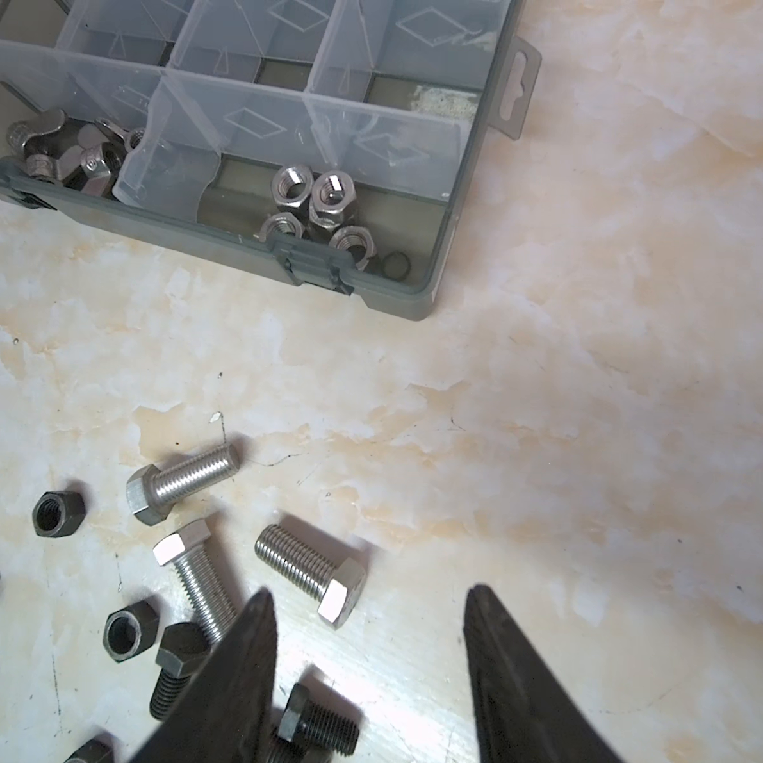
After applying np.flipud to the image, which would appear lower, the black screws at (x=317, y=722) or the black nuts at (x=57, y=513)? the black nuts
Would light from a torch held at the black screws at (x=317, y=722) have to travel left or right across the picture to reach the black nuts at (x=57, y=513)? left
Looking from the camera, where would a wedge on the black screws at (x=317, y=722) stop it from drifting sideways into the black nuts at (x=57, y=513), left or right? left
